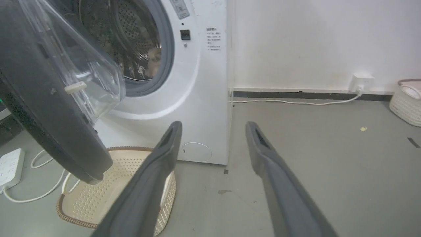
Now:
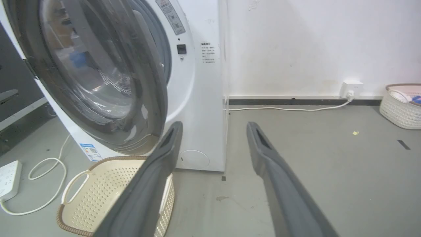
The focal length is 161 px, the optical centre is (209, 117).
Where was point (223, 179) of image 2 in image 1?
[226, 172]
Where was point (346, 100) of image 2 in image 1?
[356, 94]
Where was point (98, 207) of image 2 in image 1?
[99, 197]
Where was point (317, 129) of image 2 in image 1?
[324, 124]
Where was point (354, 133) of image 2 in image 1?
[362, 129]
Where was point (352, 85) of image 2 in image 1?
[362, 79]
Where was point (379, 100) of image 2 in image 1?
[390, 96]
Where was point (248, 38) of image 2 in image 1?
[256, 26]
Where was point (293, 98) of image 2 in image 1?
[300, 91]
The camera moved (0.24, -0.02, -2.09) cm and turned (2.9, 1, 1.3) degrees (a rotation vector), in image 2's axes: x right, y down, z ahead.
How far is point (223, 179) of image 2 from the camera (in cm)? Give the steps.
Match in image 1: (226, 172)
Lens distortion: small
With the camera's turn undone = (226, 172) rotated by (-2.9, -1, -1.3) degrees = (225, 181)
Parallax in x = 225 - 223 = 2 px, too small to triangulate
Depth by eye ≈ 63.9 cm
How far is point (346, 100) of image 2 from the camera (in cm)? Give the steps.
Match in image 1: (356, 94)
Lens distortion: too large to triangulate
Depth by eye ≈ 93.2 cm
